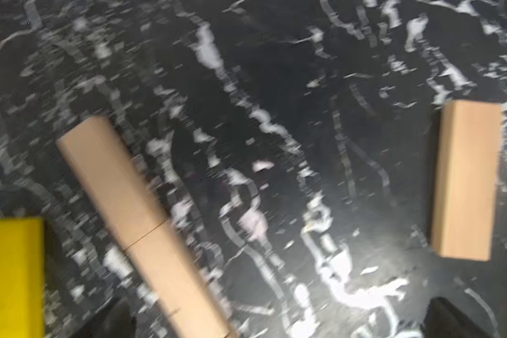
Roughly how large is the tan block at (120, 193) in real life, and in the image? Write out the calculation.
Physical span ≈ 7.5 cm
Endpoints: (78, 125), (145, 234)
Span in the image = √((145 - 78)² + (234 - 125)²) = 128 px
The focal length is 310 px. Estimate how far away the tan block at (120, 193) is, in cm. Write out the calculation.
Depth = focal length · physical span / span in the image = 310 · 7.5 / 128 = 18.2 cm
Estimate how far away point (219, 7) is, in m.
0.203
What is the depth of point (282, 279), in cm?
20.3
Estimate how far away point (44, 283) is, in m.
0.204
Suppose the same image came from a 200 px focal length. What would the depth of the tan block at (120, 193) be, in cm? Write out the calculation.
Depth = focal length · physical span / span in the image = 200 · 7.5 / 128 = 11.7 cm
